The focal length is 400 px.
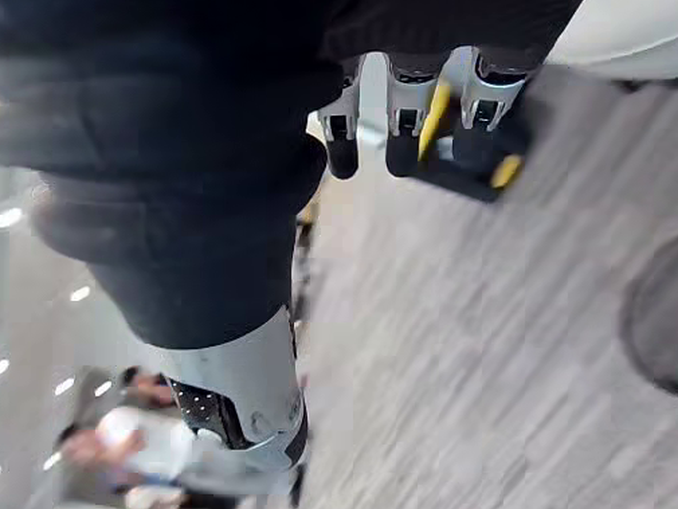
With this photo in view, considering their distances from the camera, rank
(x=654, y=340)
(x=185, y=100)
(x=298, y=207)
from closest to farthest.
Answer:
(x=185, y=100), (x=298, y=207), (x=654, y=340)

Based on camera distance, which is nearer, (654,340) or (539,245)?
(654,340)

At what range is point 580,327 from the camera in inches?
40.56

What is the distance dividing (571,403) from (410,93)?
1089mm

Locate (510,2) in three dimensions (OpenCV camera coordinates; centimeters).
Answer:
(2.7, -4.0, 6.3)

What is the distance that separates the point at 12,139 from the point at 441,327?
178.8 cm

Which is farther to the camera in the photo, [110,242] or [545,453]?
[545,453]

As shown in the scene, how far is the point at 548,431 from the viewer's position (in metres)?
1.016

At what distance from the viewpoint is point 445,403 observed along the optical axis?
1531 millimetres

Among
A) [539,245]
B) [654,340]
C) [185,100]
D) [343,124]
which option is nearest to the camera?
[185,100]

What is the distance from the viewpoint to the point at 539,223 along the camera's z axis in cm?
132.3

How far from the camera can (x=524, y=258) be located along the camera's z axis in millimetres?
1339

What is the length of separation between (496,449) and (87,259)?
4.461ft

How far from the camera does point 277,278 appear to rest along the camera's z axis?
73 mm

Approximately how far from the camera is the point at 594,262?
1.058 metres

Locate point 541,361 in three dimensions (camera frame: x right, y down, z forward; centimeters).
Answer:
(56.2, 29.8, 112.1)

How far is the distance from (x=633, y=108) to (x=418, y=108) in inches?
50.15

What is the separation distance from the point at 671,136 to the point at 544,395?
710 mm

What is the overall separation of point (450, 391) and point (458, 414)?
10.7 cm

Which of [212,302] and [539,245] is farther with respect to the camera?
[539,245]

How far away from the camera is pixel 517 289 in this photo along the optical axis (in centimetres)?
132.3

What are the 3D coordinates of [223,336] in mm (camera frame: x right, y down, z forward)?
(-21, 15, 75)

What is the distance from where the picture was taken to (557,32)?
71 millimetres
